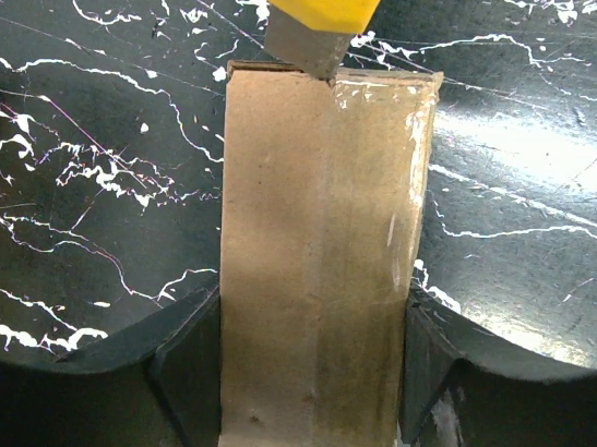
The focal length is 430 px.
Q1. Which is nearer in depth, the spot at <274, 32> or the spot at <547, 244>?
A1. The spot at <274, 32>.

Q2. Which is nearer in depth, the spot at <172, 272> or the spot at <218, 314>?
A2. The spot at <218, 314>.

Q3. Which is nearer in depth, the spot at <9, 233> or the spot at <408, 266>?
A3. The spot at <408, 266>.

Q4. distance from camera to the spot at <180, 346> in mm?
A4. 87 millimeters.

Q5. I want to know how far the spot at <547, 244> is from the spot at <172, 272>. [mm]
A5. 183 millimeters.

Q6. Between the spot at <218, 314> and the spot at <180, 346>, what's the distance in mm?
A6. 32 millimeters.

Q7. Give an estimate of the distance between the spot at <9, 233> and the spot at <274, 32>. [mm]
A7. 231 millimeters.

